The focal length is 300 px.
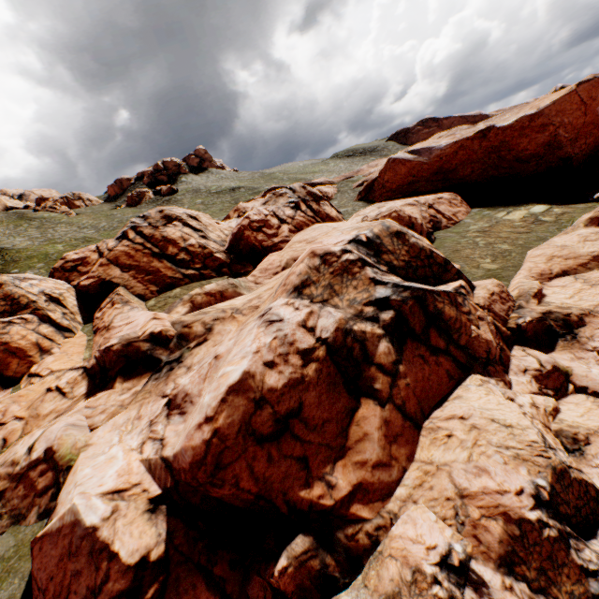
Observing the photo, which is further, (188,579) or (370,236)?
(370,236)

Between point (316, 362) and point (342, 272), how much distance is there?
430cm

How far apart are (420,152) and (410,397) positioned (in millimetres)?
38364

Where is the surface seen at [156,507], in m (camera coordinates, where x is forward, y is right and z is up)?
(9.40, -4.48, -6.53)

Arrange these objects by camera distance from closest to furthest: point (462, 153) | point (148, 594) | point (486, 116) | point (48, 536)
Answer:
point (148, 594)
point (48, 536)
point (462, 153)
point (486, 116)

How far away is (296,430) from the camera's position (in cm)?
895

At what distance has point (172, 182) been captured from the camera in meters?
74.8

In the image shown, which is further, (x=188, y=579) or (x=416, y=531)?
(x=188, y=579)

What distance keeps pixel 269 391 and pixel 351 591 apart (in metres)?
5.06

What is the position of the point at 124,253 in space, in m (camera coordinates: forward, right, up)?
(28.95, -16.87, 4.48)

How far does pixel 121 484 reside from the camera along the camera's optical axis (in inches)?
386

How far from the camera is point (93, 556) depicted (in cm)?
831

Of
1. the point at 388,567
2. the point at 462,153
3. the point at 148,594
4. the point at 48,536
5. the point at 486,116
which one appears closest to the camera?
the point at 388,567

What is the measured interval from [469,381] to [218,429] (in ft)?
28.3

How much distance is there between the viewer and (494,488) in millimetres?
6965

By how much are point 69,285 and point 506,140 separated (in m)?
48.7

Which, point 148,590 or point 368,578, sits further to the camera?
point 148,590

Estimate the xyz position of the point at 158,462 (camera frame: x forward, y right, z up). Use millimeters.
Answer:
(10359, -4872, -5649)

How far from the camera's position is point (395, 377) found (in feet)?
32.1

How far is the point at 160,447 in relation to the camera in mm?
10867

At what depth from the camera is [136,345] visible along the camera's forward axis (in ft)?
55.6

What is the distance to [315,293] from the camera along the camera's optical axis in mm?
12352

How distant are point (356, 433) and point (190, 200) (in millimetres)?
65809
